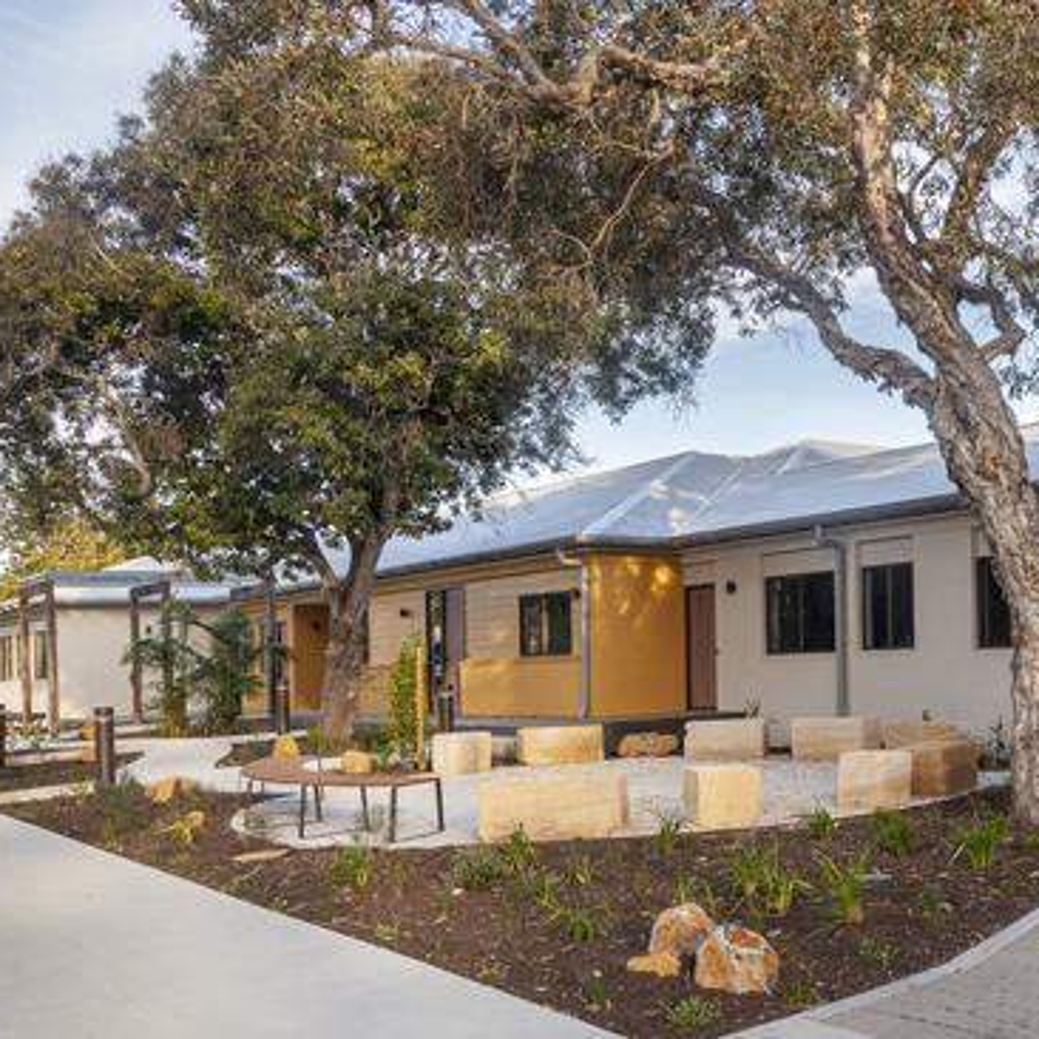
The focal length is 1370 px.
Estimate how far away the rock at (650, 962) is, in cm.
665.2
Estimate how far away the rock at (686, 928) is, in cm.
685.2
